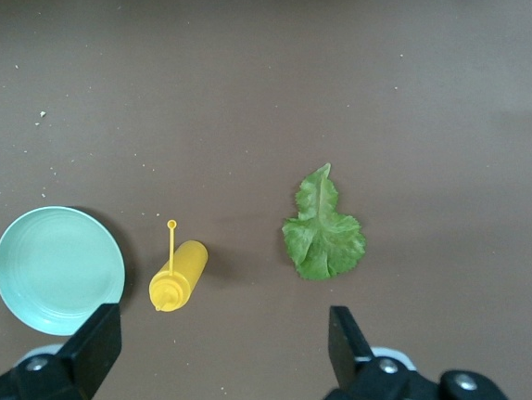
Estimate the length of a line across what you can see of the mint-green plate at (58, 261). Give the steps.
True size ≈ 19.3 cm
Edges: (5, 304), (107, 231)
Size in pixels = √((107 − 5)² + (304 − 231)²) = 125 px
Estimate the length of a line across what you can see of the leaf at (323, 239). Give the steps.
True size ≈ 14.1 cm
Edges: (299, 189), (340, 273)
Size in pixels = √((340 − 299)² + (273 − 189)²) = 93 px
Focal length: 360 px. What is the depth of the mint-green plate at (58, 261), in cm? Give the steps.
Depth = focal length × true size / size in pixels = 360 × 19.3 / 125 = 55.6 cm
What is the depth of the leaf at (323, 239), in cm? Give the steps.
Depth = focal length × true size / size in pixels = 360 × 14.1 / 93 = 54.6 cm
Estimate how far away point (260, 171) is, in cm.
53.1
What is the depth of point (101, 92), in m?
0.53
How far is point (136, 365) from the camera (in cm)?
56.8
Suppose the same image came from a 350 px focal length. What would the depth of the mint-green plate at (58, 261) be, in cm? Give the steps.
Depth = focal length × true size / size in pixels = 350 × 19.3 / 125 = 54.0 cm
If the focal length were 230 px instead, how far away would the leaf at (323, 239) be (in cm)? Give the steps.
Depth = focal length × true size / size in pixels = 230 × 14.1 / 93 = 34.9 cm
